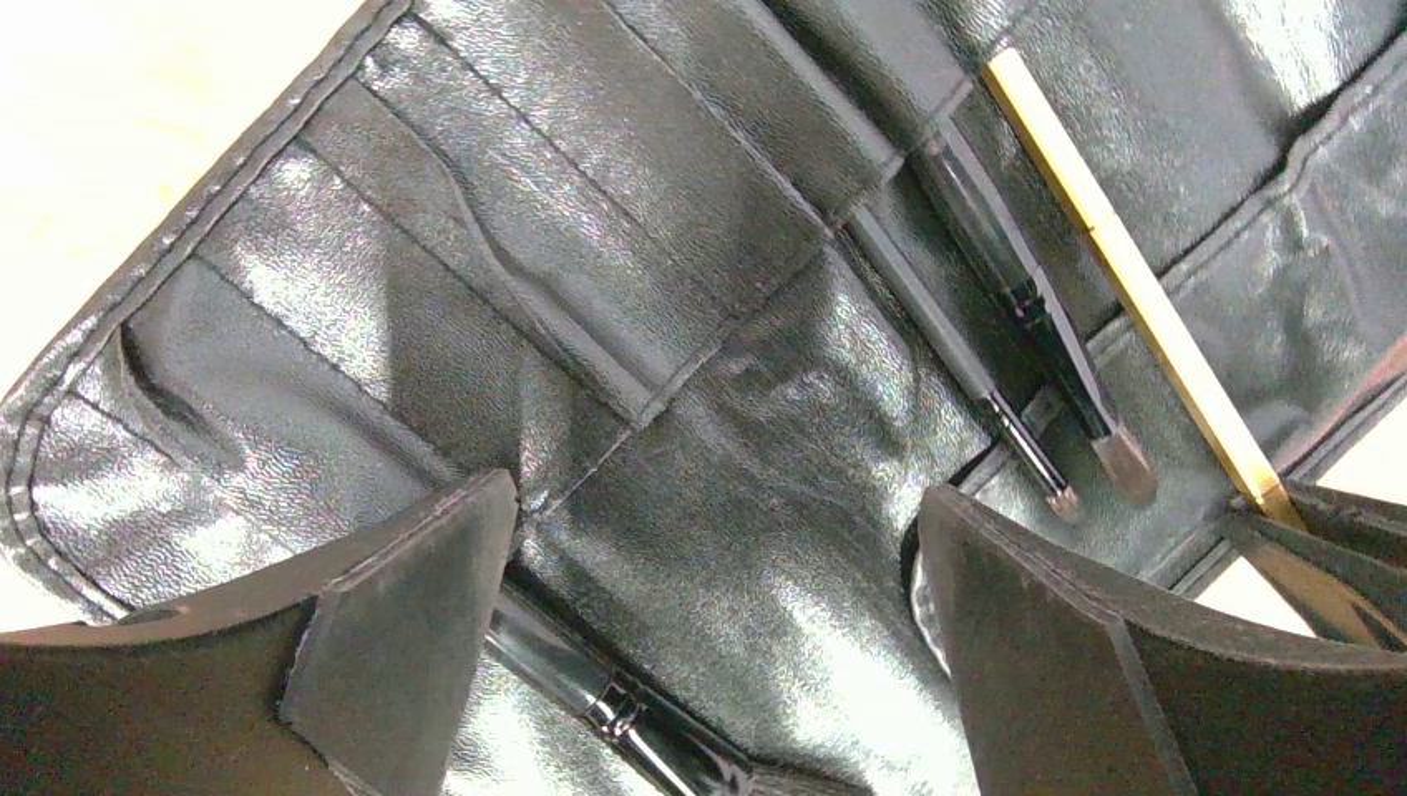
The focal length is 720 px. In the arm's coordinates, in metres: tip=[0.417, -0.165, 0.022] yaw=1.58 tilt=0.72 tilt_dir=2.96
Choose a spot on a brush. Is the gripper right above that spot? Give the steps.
Brush: at (886, 257)
Spot straight below the gripper: (707, 483)
Offset right in the image ≈ 0.037 m
Offset up in the image ≈ 0.049 m
Image right, in the arm's axes = (cos(yaw), sin(yaw)) = (cos(1.58), sin(1.58)) = (-0.009, 1.000)
Image up, in the arm's axes = (-sin(yaw), cos(yaw)) = (-1.000, -0.009)
Move = offset right × image right + offset up × image up = 0.037 × (-0.009, 1.000) + 0.049 × (-1.000, -0.009) = (-0.049, 0.037) m
Goal = tip + move = (0.417, -0.165) + (-0.049, 0.037) = (0.368, -0.128) m
Length of the move = √((-0.049)² + 0.037²) = 0.061 m
Lined up (within 0.02 m)? 0.061 ≥ 0.02, so no
